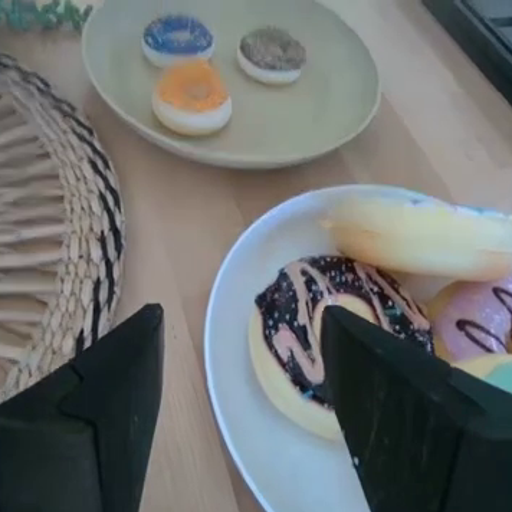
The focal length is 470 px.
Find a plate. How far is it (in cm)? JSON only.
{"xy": [298, 120], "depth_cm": 30.6}
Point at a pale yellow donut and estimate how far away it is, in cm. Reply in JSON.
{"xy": [422, 236], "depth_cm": 19.0}
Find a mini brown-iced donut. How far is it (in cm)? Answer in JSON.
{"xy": [322, 281], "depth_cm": 21.1}
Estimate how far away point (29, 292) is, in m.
0.222
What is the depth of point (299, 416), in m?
0.187
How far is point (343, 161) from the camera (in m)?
0.298
